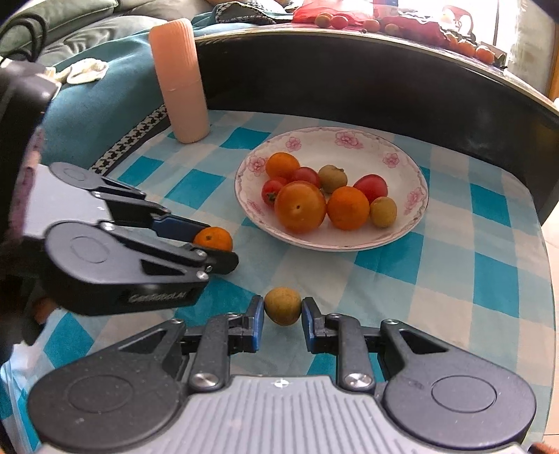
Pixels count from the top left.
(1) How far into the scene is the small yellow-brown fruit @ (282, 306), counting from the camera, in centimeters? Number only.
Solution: 13.2
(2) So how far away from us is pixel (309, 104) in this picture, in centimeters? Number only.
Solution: 33.2
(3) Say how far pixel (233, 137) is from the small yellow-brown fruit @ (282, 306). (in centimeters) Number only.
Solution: 28.2
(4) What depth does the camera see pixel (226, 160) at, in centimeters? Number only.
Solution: 30.5
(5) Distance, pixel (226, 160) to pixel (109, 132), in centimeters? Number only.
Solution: 18.4
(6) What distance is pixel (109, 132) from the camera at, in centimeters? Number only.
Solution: 28.4
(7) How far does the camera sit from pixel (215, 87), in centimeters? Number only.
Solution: 37.3
